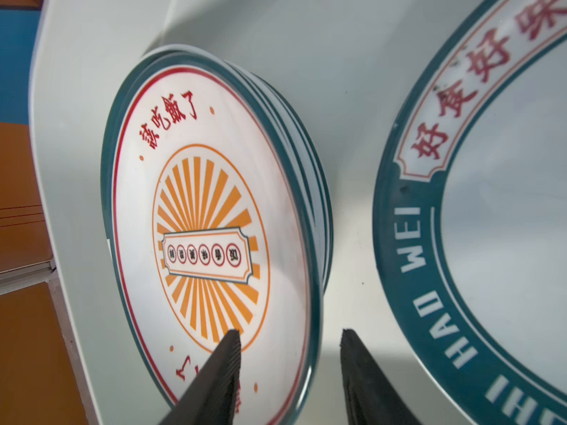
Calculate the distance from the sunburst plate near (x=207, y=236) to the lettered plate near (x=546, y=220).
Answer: 0.155 m
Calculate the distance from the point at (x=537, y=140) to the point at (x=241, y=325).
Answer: 0.154 m
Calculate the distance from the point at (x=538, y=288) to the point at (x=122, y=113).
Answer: 0.232 m
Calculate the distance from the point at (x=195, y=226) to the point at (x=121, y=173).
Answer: 0.078 m
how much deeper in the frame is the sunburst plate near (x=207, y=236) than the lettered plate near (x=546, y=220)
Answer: 0.058 m
